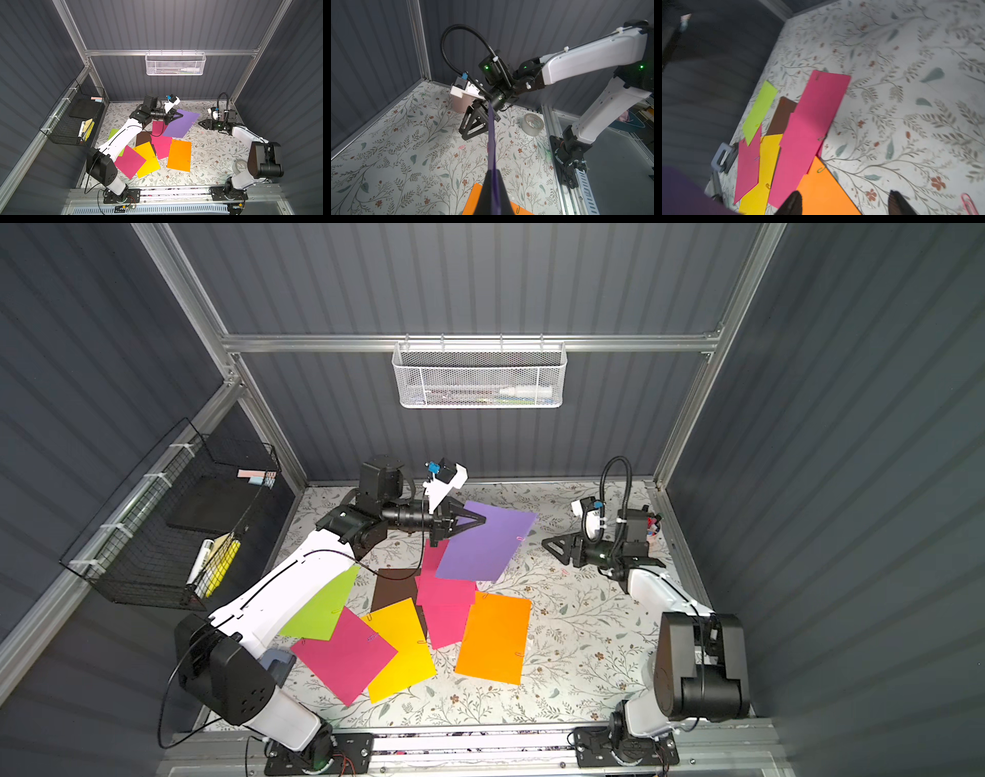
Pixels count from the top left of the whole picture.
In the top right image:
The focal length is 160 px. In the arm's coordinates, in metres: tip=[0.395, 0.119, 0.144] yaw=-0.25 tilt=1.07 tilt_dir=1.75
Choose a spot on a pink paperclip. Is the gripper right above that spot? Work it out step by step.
Pink paperclip: pixel (972, 210)
Spot straight below the gripper: (917, 198)
Offset right in the image ≈ 0.052 m
Offset up in the image ≈ -0.009 m
Image right, in the arm's axes = (cos(yaw), sin(yaw)) = (cos(-0.25), sin(-0.25)) = (0.969, -0.247)
Image up, in the arm's axes = (-sin(yaw), cos(yaw)) = (0.247, 0.969)
Move = offset right * image right + offset up * image up = 0.052 * (0.969, -0.247) + (-0.009) * (0.247, 0.969) = (0.048, -0.022) m
New position = tip + move = (0.395, 0.119) + (0.048, -0.022) = (0.443, 0.097) m
Length of the move = sqrt(0.048^2 + (-0.022)^2) = 0.053 m
Lined up (within 0.02 m)? 0.053 >= 0.02, so no
